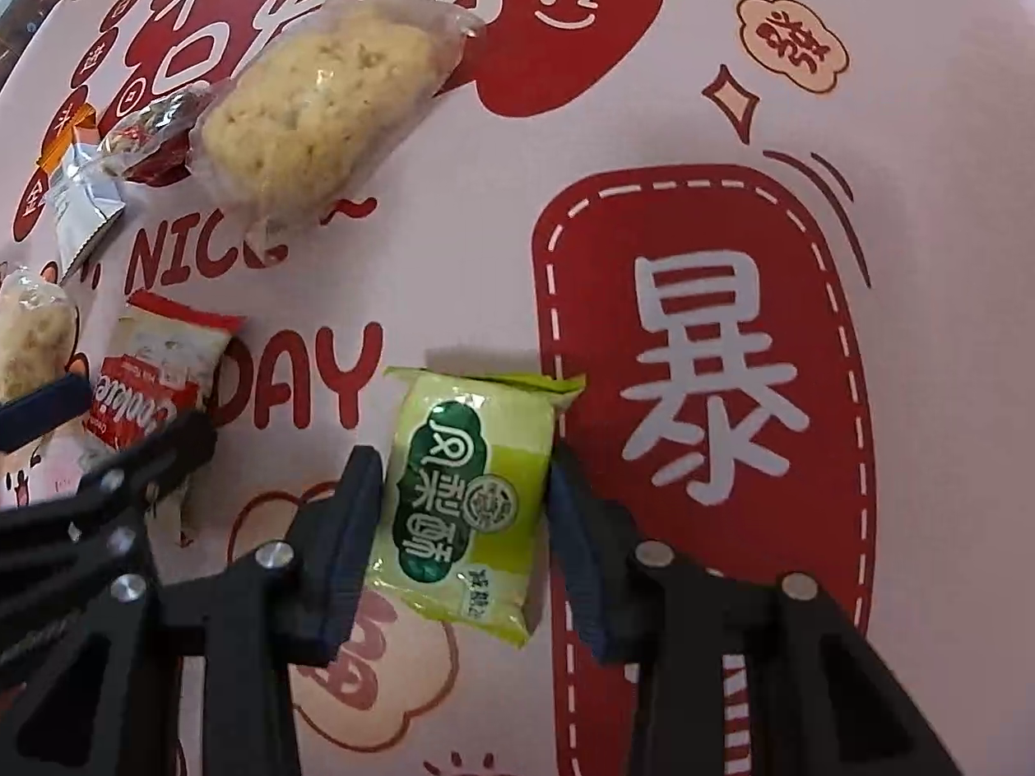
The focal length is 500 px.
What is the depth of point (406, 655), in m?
0.122
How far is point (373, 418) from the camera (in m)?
0.143
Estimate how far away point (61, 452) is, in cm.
17.5
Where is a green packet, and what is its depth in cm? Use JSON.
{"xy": [471, 450], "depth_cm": 11.1}
